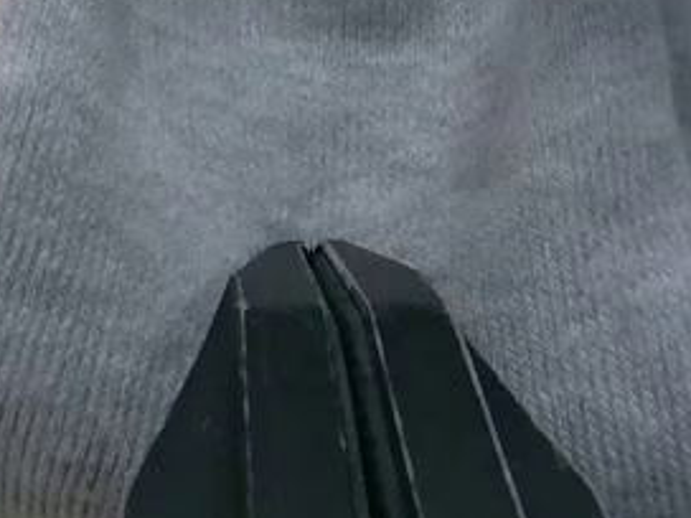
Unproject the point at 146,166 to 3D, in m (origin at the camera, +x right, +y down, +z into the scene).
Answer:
(-0.021, -0.010, 0.105)

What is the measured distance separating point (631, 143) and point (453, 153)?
0.066 ft

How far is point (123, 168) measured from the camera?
0.333 ft

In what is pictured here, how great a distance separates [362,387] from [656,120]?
0.05 meters

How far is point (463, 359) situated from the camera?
0.07 m

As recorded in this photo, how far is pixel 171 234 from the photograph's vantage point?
100mm

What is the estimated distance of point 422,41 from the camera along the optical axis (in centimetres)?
12.6

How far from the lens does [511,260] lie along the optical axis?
0.10 metres

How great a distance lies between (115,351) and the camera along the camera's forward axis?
8.8 centimetres

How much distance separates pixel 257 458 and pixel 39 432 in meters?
0.03

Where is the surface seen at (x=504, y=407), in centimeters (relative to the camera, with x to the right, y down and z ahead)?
(1.1, 1.0, 7.2)

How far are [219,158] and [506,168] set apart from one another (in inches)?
1.24

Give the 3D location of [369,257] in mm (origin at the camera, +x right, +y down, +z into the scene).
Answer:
(2, 0, 82)

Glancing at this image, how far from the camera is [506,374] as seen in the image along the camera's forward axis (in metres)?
0.09

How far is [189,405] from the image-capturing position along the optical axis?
70mm

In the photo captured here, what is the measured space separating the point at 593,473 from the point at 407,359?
0.03 metres

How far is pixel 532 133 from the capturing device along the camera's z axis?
0.11 m

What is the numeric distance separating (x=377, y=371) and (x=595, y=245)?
3.6cm
